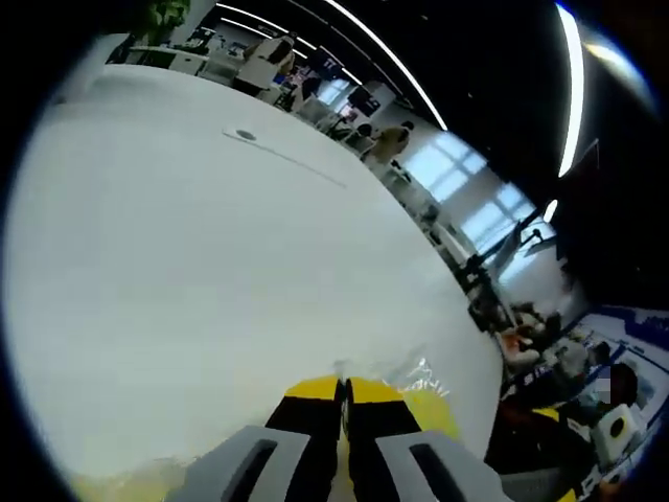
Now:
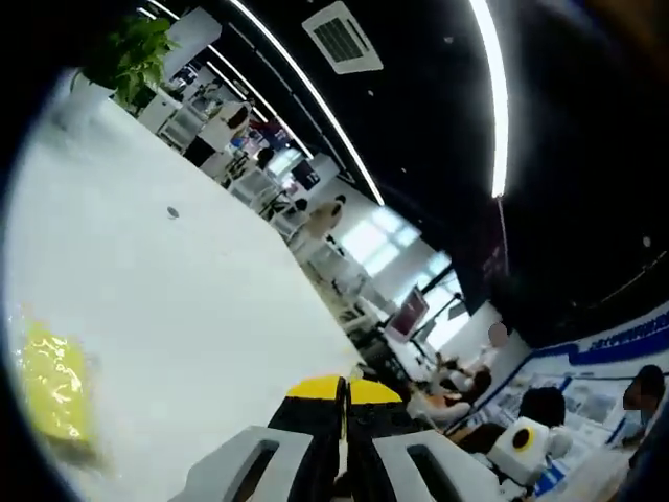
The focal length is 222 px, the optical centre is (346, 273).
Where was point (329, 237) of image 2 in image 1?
[394, 163]
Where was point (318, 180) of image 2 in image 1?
[378, 105]
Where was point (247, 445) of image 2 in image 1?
on the gripper
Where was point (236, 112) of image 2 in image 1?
[276, 47]
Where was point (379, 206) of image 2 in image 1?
[443, 132]
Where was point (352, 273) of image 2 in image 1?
[420, 199]
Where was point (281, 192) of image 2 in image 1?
[340, 120]
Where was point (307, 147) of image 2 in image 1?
[356, 76]
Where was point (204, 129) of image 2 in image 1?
[242, 70]
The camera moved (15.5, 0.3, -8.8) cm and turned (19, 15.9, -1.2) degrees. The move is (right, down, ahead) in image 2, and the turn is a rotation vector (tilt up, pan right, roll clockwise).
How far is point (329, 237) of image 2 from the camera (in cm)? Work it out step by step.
In image 1: (394, 163)
Lens distortion: too large to triangulate
Depth by eye ≈ 473.4 cm
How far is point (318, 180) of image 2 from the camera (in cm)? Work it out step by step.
In image 1: (378, 105)
Lens distortion: too large to triangulate
Depth by eye ≈ 357.7 cm
